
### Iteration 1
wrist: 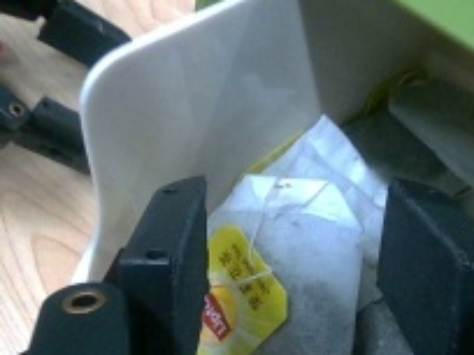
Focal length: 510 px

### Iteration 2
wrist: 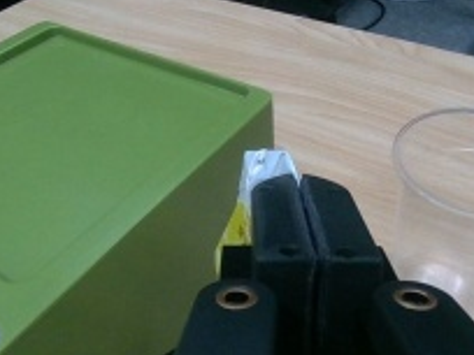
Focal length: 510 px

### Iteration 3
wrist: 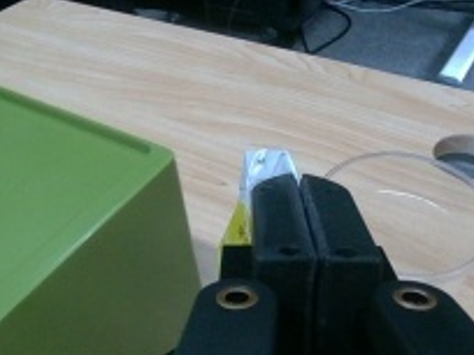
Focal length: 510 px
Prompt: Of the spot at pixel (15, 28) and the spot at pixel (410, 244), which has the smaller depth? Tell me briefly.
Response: It looks like the spot at pixel (410, 244) is nearer.

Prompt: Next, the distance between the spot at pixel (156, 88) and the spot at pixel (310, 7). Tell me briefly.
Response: Estimated: 138.7 centimetres.

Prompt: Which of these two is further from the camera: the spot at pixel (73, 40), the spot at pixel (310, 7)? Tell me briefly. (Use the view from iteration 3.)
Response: The spot at pixel (310, 7), by depth.

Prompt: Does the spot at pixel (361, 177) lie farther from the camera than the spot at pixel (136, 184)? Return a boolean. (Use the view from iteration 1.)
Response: true

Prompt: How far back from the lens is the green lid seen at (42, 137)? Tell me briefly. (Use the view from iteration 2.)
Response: Maybe 18.7 centimetres.

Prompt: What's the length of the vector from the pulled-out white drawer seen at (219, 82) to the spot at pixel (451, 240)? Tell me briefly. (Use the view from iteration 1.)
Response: My estimate is 6.1 centimetres.

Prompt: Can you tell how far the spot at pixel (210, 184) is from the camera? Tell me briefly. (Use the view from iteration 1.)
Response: It's about 13.7 centimetres away.

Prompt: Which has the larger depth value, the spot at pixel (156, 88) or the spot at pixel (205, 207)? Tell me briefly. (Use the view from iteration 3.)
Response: I think the spot at pixel (156, 88).

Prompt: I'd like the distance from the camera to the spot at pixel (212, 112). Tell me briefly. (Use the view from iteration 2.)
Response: Estimated at 19.0 centimetres.

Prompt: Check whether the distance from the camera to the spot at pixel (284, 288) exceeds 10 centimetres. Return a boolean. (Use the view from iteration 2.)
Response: false

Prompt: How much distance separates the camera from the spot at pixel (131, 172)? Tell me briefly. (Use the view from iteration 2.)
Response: Depth: 16.7 centimetres.

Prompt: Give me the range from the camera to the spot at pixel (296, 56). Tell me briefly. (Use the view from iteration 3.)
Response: About 48.5 centimetres.

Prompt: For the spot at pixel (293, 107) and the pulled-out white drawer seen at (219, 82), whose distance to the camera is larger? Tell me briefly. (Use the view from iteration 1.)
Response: The spot at pixel (293, 107) is farther.

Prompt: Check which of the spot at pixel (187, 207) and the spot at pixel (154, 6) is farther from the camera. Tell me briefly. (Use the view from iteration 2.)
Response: The spot at pixel (154, 6), I'd say.

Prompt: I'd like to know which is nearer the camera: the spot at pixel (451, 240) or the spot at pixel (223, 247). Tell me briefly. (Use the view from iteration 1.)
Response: I'd say the spot at pixel (451, 240).

